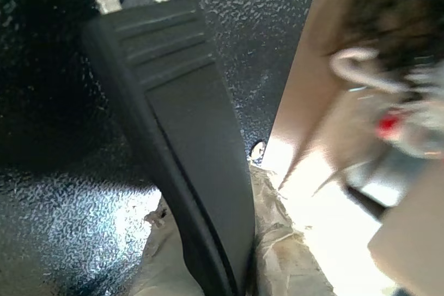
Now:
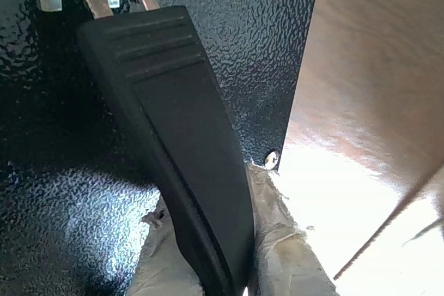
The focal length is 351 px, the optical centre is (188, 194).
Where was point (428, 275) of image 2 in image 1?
[334, 228]
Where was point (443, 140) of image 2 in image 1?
[317, 93]
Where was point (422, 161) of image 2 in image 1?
[302, 116]
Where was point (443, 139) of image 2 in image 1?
[317, 92]
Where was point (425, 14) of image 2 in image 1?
out of view
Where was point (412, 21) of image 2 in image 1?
out of view
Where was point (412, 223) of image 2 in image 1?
[306, 182]
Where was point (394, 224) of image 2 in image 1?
[287, 186]
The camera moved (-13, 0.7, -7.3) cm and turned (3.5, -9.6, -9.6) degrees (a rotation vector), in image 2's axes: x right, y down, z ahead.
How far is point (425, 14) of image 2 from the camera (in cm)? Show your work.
Match in image 1: out of view, so can't triangulate
Estimated depth ≈ 49.7 cm
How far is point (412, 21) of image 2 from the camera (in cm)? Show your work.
Match in image 1: out of view, so can't triangulate
Estimated depth ≈ 49.6 cm
